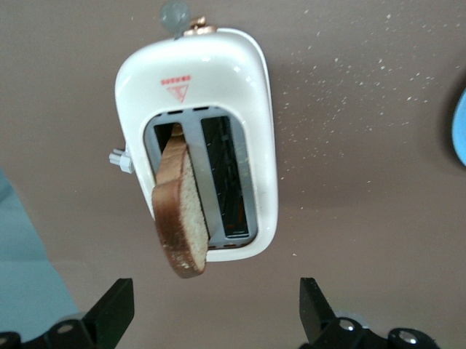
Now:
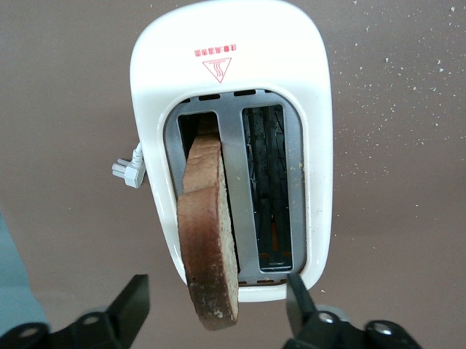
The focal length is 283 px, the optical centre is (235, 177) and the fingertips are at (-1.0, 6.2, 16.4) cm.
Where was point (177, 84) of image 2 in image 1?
[150, 104]
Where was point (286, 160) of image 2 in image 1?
[236, 156]
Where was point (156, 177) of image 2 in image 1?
[141, 170]
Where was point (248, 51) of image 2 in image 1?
[200, 80]
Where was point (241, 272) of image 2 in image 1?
[211, 239]
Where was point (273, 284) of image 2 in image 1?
[236, 247]
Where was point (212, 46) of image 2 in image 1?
[173, 77]
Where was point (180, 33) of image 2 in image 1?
[149, 68]
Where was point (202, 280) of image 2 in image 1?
[170, 243]
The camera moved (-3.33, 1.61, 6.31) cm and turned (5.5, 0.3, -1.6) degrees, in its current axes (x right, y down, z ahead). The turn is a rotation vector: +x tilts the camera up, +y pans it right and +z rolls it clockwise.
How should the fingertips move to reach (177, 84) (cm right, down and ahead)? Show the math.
In image 1: (150, 104)
Lens distortion: small
With the camera's turn undone = (150, 104) rotated by (-5.5, -0.3, 1.6) degrees = (152, 130)
Shift in y = 130 - 84 = 46 px
Pixels from centre = 130 - 177 = -47 px
Depth = (focal length · move down - pixels from centre · move ahead) / shift = (283 · 1.61 - (-47) · 6.31) / 46 = (455.63 - (-296.57)) / 46 = 752.2 / 46 = 16.4 cm
Right of the camera = (x - centre x) · depth / focal length = (177 - 235) · 16.4 / 283 = -3.4 cm
Down from the camera = (y - centre y) · depth / focal length = (84 - 177) · 16.4 / 283 = -5.4 cm
Offset = (right, down, depth) - fingertips = (-3.4, -5.4, 16.4) - (-1.0, 6.2, 16.4) = (-2.4, -11.6, 0.0) cm
If I closed now, would that point be between the fingertips? no
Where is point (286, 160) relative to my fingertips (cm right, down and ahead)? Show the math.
In image 1: (236, 156)
Lens distortion: small
With the camera's turn undone = (236, 156) rotated by (-5.5, -0.3, 1.6) degrees = (235, 183)
Shift in x = 235 - 286 = -51 px
Pixels from centre = 235 - 235 = 0 px
Depth = (focal length · move right - pixels from centre · move ahead) / shift = (283 · (-3.33) - 0 · 6.31) / (-51) = (-942.39 - 0) / (-51) = -942.39 / (-51) = 18.5 cm
Right of the camera = (x - centre x) · depth / focal length = (286 - 235) · 18.5 / 283 = 3.3 cm
Down from the camera = (y - centre y) · depth / focal length = (160 - 177) · 18.5 / 283 = -1.1 cm
Offset = (right, down, depth) - fingertips = (3.3, -1.1, 18.5) - (-1.0, 6.2, 16.4) = (4.3, -7.3, 2.1) cm
If I closed now, would that point be between the fingertips? no
